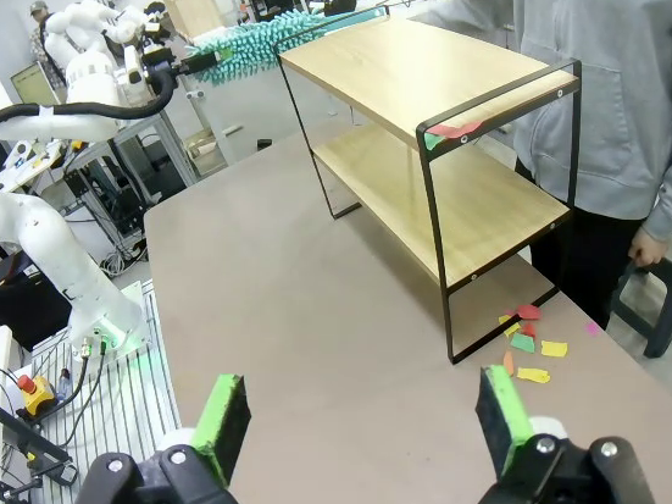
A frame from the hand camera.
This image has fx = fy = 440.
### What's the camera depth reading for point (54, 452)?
roughly 615mm

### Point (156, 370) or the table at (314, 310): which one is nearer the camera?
the table at (314, 310)

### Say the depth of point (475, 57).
roughly 456mm

